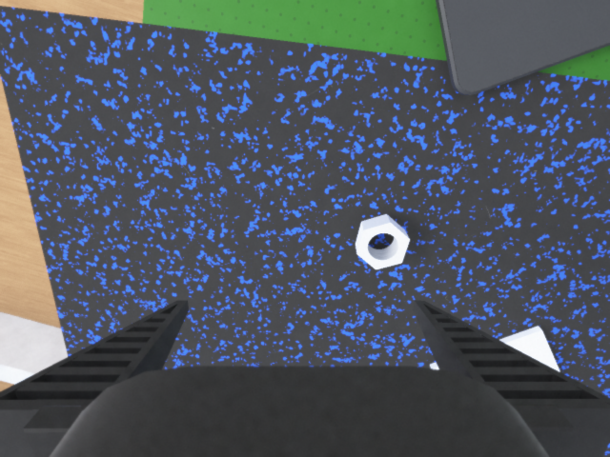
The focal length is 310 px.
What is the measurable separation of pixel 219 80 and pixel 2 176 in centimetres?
152.5

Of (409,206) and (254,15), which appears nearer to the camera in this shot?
(254,15)

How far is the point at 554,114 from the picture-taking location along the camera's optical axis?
19.2cm

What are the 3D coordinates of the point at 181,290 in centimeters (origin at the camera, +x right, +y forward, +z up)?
(-10.5, 26.7, -5.3)

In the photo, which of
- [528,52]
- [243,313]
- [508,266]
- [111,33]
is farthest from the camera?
[243,313]

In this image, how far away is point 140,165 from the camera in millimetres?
227

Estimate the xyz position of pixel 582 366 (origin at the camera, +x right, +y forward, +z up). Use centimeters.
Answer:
(23.2, 26.2, -11.5)

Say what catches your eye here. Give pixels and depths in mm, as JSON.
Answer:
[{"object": "nut", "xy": [388, 252], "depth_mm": 228}]

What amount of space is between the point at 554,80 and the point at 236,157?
0.201 meters

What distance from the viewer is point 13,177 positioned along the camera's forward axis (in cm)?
122.2

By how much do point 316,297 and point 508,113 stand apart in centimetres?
18.4

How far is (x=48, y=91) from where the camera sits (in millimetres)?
213

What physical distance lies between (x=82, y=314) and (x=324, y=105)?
11.06 inches

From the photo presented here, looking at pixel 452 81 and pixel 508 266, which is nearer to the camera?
pixel 452 81

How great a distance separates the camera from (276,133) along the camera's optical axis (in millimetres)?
210

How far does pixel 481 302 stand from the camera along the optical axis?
0.247 metres

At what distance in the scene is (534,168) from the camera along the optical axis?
205 millimetres

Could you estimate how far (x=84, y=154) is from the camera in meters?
0.228
